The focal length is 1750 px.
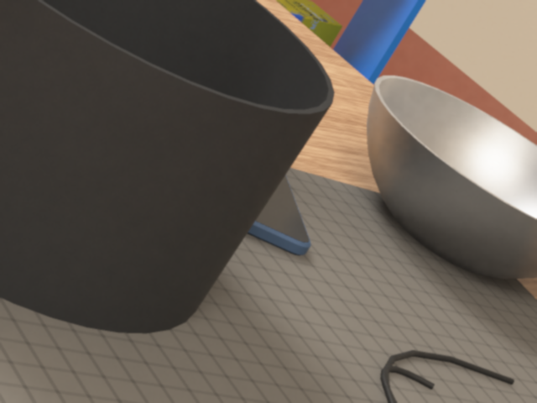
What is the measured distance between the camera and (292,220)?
3.045ft

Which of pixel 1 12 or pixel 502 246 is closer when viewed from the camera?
pixel 1 12

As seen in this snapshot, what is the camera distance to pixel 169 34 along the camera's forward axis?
848 mm

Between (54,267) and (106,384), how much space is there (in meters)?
0.051

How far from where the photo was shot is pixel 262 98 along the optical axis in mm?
817

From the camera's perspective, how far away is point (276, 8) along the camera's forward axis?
1.353m

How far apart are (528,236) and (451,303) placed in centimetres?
5.8

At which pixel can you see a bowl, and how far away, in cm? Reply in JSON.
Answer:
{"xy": [445, 193], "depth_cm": 98.2}

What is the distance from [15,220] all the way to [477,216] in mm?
370

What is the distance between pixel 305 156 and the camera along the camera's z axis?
1069mm

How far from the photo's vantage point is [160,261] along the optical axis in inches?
27.96

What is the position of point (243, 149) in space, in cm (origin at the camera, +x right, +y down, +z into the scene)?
(-1.0, -2.1, 69.6)

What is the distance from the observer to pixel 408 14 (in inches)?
88.14

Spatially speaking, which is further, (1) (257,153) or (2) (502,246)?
(2) (502,246)

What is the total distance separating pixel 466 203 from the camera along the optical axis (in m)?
0.979

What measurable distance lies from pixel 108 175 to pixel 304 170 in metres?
0.379

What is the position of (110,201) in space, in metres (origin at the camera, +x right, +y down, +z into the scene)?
(-0.062, 0.000, 0.682)
